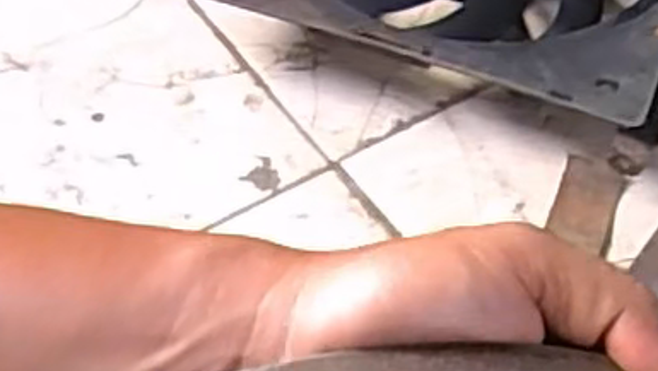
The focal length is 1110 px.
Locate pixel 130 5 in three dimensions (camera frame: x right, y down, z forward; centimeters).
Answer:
(-17.4, -16.0, 101.8)

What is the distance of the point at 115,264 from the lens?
29.0 cm

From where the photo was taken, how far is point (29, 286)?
287 mm

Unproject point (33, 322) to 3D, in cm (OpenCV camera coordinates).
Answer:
(-7.0, 3.2, 28.3)

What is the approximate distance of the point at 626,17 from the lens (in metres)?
0.896

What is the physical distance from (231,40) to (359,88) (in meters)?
0.120

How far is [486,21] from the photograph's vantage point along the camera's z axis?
3.261ft

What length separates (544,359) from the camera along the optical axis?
27.5cm

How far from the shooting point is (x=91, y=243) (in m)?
0.295

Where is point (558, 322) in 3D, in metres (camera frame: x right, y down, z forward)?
(0.058, 0.035, 0.281)

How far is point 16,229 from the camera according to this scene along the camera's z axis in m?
0.298

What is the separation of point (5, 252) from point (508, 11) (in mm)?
755

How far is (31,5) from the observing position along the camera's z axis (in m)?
1.013

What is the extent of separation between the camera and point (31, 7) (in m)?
1.013
